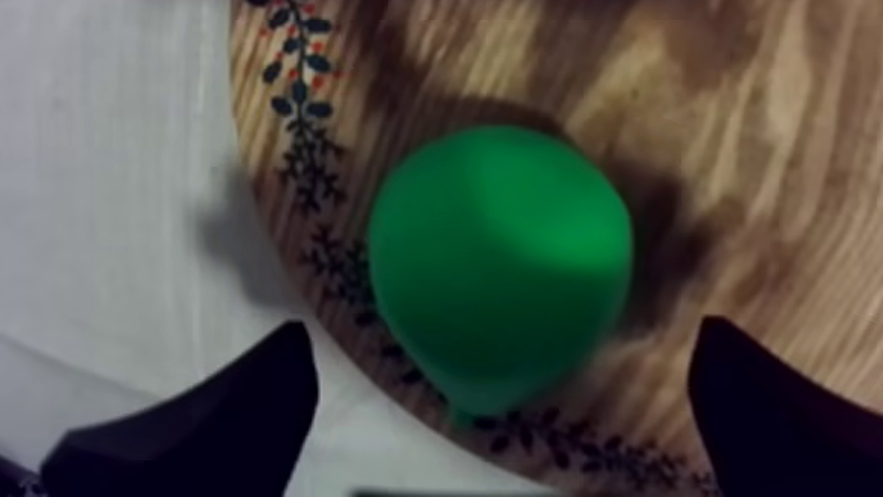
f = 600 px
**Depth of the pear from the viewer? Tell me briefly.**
Depth: 5.1 inches.

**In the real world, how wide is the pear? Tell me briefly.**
My estimate is 2.5 inches.

